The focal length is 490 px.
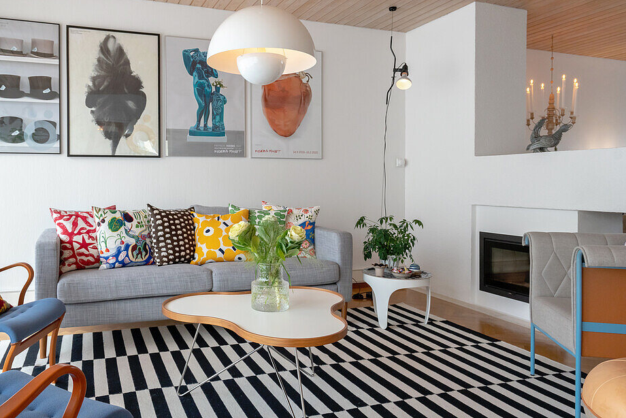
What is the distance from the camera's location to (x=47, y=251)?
3.18m

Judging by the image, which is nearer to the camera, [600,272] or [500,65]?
[600,272]

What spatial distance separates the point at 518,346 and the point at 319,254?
1675mm

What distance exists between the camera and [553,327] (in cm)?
264

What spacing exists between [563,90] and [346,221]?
284cm

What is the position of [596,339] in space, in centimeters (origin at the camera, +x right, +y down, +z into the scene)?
(133, 61, 232)

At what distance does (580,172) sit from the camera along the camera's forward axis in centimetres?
358

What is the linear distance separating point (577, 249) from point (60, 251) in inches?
128

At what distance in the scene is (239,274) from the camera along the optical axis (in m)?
3.64

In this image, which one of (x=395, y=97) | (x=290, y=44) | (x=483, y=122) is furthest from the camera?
(x=395, y=97)

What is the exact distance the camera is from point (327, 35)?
5.07 m

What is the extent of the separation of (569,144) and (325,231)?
3.50m

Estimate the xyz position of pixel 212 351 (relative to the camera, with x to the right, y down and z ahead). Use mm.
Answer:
(-665, 943, 3232)

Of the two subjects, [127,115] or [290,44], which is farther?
[127,115]

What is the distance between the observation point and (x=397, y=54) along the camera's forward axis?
17.6ft

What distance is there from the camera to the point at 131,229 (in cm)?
377

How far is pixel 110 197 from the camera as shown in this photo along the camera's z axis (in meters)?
4.29

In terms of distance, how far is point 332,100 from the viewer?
16.8ft

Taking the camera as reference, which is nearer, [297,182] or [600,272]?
[600,272]

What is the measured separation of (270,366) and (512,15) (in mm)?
3797

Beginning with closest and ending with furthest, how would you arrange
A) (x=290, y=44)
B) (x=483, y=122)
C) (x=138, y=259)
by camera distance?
(x=290, y=44) → (x=138, y=259) → (x=483, y=122)

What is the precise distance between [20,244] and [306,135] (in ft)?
9.03

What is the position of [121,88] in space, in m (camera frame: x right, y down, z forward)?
(-1.68, -1.06, 4.26)
